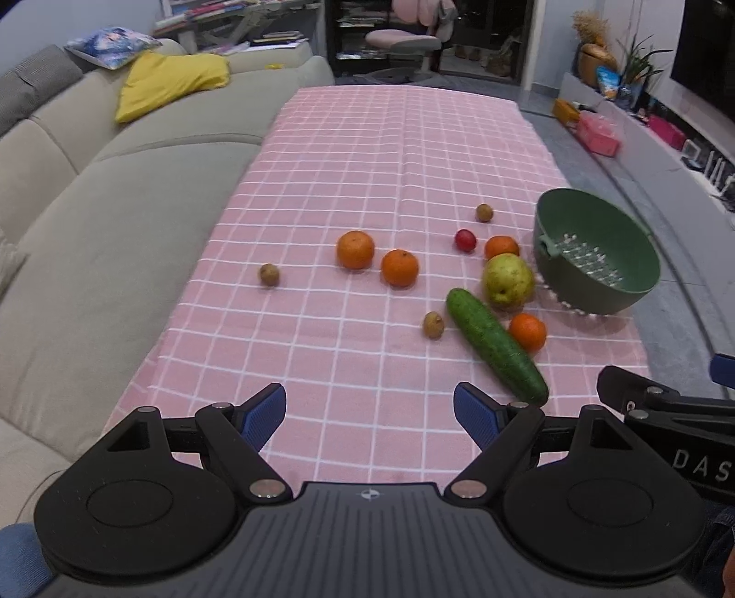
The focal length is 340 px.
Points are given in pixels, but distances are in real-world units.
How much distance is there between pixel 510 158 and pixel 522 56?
271.0 cm

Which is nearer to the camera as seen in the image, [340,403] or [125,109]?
[340,403]

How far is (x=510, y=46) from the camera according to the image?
2.56 m

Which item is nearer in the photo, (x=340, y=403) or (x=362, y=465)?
(x=362, y=465)

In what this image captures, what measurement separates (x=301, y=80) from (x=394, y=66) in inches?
65.46

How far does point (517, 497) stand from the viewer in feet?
0.18

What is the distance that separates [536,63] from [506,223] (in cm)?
283.6

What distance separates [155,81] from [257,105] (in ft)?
1.75

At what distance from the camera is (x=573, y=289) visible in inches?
13.74

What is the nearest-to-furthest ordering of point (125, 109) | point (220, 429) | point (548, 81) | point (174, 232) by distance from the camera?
point (220, 429), point (174, 232), point (125, 109), point (548, 81)

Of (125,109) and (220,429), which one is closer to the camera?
(220,429)

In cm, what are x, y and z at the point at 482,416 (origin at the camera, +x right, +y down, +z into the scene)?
(3.9, 3.8, 11.2)

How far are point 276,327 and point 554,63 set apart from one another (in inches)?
125.35

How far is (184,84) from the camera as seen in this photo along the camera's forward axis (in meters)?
0.90

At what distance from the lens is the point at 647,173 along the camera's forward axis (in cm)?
133.7

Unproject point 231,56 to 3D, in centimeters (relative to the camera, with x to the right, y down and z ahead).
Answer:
(-64.2, -115.4, 117.3)

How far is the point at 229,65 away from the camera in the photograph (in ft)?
3.84

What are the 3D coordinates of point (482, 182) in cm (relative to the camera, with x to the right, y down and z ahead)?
(19.9, -22.1, 55.9)

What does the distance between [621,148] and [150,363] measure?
2.41m

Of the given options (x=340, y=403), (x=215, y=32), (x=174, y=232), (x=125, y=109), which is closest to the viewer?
(x=340, y=403)

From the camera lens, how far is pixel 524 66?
2257 mm

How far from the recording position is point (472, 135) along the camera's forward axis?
0.69 metres

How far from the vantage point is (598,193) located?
4.347ft
